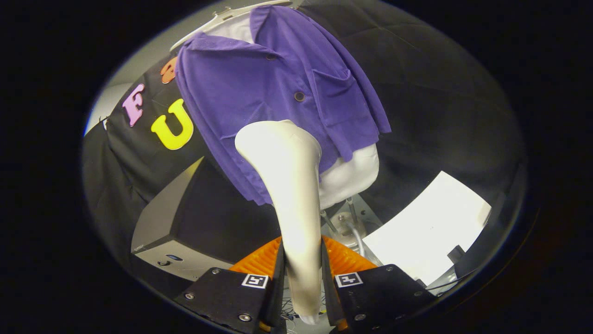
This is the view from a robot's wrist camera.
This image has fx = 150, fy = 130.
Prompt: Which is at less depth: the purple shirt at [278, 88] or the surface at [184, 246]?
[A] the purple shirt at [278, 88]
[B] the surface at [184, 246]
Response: B

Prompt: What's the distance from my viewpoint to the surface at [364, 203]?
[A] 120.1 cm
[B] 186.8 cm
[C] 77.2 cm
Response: A

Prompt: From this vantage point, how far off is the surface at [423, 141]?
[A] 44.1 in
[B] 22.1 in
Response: B

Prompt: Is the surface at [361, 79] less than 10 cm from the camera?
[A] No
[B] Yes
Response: A

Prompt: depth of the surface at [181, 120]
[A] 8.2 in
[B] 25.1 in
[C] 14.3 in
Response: B

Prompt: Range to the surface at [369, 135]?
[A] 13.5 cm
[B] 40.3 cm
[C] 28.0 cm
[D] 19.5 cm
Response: C

